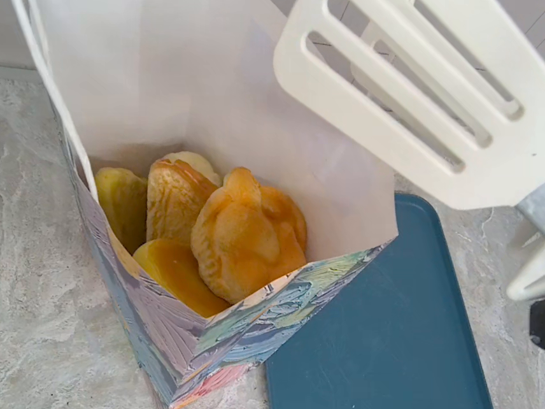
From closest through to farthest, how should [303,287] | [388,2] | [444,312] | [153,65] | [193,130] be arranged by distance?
[388,2], [303,287], [153,65], [193,130], [444,312]

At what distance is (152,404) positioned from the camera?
0.386 metres

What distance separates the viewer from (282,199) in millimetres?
316

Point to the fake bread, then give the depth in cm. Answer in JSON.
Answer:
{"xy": [228, 241], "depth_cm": 27.4}

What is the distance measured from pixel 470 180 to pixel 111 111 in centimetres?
27.0

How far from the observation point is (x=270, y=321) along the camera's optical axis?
268mm

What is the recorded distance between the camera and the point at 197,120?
387mm

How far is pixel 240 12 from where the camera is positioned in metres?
0.294

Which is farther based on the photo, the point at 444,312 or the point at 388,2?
the point at 444,312

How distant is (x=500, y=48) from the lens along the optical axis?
0.128 m

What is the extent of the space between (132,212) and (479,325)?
0.456 metres

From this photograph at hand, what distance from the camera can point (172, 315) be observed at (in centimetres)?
19.6

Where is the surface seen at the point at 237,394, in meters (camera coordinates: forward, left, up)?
(0.414, 0.037, -0.182)

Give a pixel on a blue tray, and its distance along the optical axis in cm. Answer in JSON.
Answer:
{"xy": [381, 401], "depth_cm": 45.2}

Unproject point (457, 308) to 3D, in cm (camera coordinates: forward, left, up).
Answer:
(54.4, -23.4, -12.7)

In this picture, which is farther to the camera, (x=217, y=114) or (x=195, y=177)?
(x=217, y=114)

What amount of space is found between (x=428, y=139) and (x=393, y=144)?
0.42 inches

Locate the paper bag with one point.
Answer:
(221,335)

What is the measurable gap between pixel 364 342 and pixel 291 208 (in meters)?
0.239

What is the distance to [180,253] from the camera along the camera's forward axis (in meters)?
0.292
